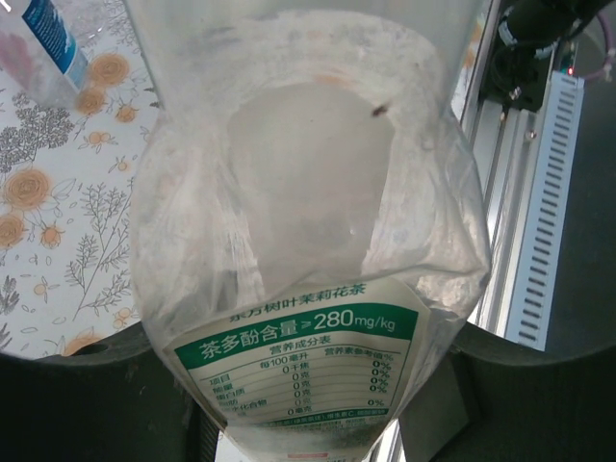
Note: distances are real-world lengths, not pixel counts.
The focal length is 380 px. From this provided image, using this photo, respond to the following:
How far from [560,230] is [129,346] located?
43.7 centimetres

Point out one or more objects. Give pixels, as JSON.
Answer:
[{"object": "slim bottle", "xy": [308, 192]}]

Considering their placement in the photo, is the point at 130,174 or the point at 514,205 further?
the point at 514,205

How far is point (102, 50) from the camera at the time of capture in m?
0.398

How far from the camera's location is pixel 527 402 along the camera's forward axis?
5.1 centimetres

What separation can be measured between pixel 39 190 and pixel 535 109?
0.525m

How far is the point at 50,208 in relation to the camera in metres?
0.349

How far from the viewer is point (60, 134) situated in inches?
14.53

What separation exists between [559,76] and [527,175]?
0.146 m

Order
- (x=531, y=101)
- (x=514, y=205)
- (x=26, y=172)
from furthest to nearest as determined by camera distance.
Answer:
(x=531, y=101) → (x=514, y=205) → (x=26, y=172)

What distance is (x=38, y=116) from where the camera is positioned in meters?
0.373

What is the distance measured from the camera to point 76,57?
0.343 metres

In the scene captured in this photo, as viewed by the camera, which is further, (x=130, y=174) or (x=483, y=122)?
(x=483, y=122)

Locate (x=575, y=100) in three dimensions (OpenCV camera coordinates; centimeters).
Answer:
(31.7, -15.4, 43.7)

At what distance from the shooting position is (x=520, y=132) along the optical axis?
16.48 inches

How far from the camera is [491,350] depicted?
74 millimetres

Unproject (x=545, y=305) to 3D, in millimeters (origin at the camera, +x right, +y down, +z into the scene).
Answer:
(237, 73, 368)

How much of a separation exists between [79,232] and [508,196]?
0.428 metres
